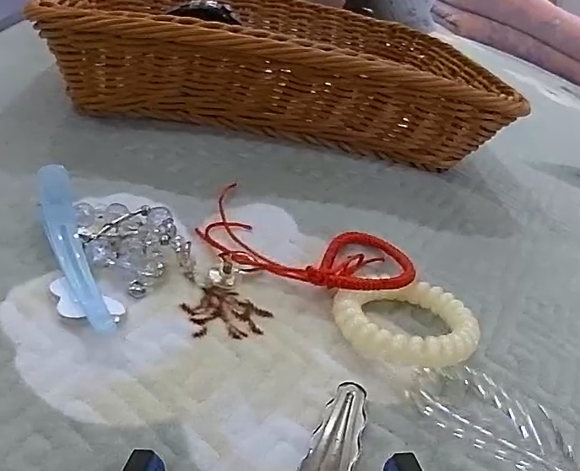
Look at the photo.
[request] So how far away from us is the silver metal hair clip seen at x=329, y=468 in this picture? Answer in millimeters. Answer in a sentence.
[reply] The depth of the silver metal hair clip seen at x=329, y=468 is 115 millimeters.
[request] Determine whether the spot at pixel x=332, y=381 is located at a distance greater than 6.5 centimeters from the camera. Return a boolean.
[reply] true
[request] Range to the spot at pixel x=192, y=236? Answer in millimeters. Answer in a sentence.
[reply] The spot at pixel x=192, y=236 has a depth from the camera of 198 millimeters.
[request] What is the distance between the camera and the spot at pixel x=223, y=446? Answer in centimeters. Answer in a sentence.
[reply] The spot at pixel x=223, y=446 appears at a camera distance of 12.6 centimeters.
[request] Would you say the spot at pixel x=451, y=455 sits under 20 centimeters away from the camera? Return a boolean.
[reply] true
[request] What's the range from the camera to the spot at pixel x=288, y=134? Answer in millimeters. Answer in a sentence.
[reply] From where the picture was taken, the spot at pixel x=288, y=134 is about 296 millimeters away.
